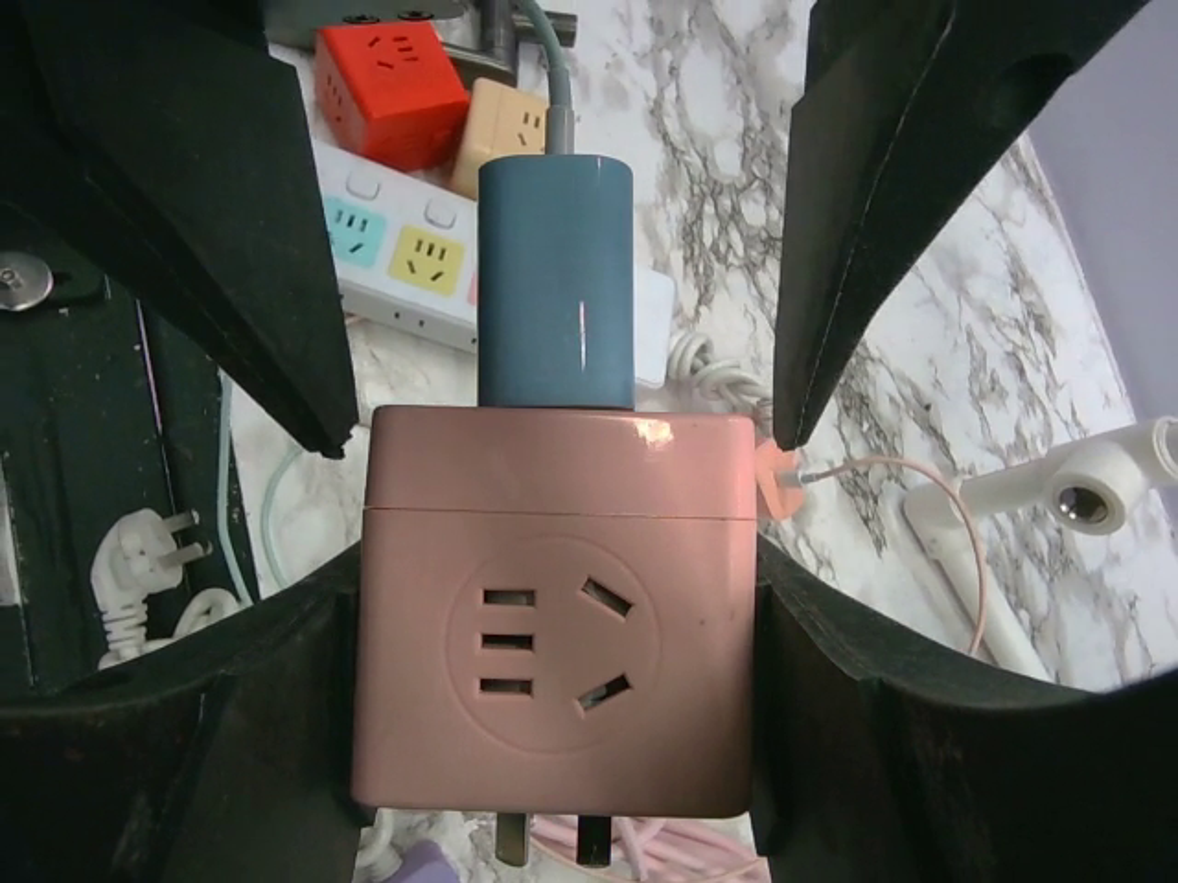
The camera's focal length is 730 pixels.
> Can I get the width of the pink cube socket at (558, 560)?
About 5.6 cm
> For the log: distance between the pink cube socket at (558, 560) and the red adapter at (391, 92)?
About 33.8 cm
